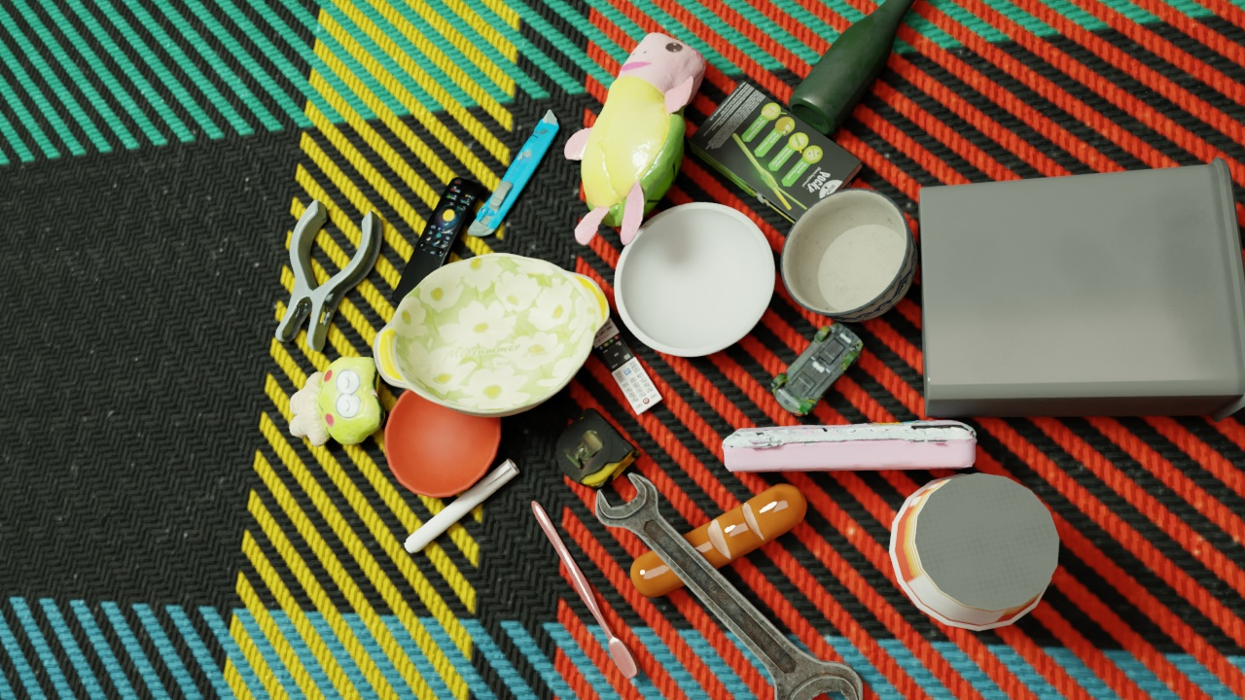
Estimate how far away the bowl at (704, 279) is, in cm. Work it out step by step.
Endpoints: (614, 279), (776, 279)
Actual span ≈ 15.1 cm
Span in the image = 776 - 614 = 162 px
Focal length ≈ 890 px
Depth = focal length * actual span / span in the image = 890 * 15.1 / 162 = 83.0 cm
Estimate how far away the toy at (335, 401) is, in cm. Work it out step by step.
Endpoints: (289, 408), (382, 408)
Actual span ≈ 9.5 cm
Span in the image = 382 - 289 = 93 px
Depth = focal length * actual span / span in the image = 890 * 9.5 / 93 = 90.9 cm
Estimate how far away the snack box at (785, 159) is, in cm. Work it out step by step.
Endpoints: (721, 102), (844, 189)
Actual span ≈ 14.4 cm
Span in the image = sqrt((844 - 721)^2 + (189 - 102)^2) = 151 px
Depth = focal length * actual span / span in the image = 890 * 14.4 / 151 = 84.9 cm
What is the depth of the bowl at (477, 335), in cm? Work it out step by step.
Endpoints: (378, 332), (598, 331)
Actual span ≈ 20.7 cm
Span in the image = sqrt((598 - 378)^2 + (332 - 331)^2) = 220 px
Depth = focal length * actual span / span in the image = 890 * 20.7 / 220 = 83.7 cm
